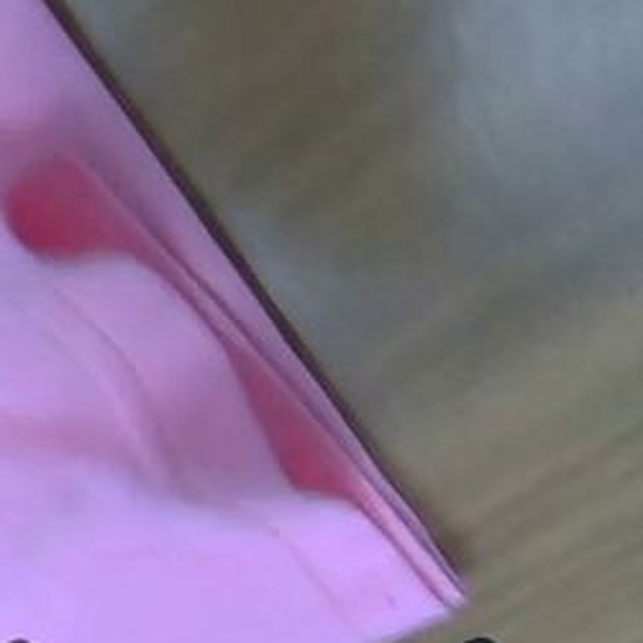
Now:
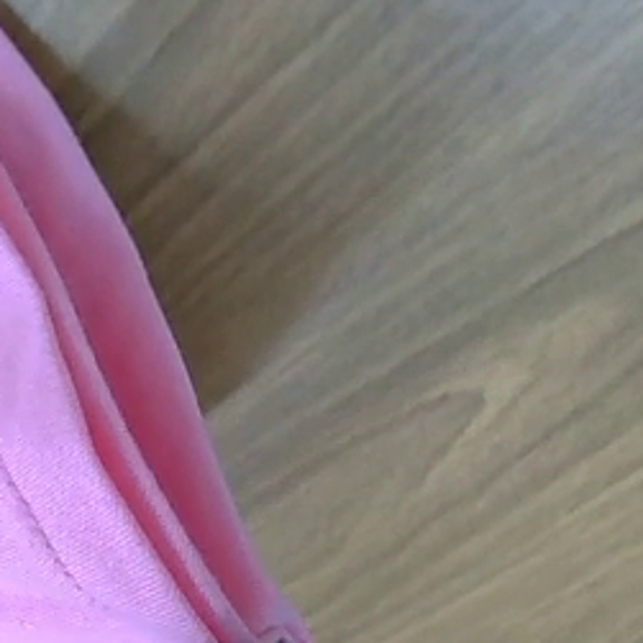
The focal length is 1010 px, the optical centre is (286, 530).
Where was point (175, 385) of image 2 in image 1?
moved
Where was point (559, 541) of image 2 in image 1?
out of view
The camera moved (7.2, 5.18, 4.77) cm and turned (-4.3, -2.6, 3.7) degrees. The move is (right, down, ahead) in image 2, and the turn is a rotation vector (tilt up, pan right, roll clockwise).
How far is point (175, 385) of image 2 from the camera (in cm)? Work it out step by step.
In image 1: it moved, so can't triangulate
Depth by eye: about 16.8 cm
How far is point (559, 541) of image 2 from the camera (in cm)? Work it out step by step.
In image 1: out of view, so can't triangulate
Depth by eye: about 21.9 cm
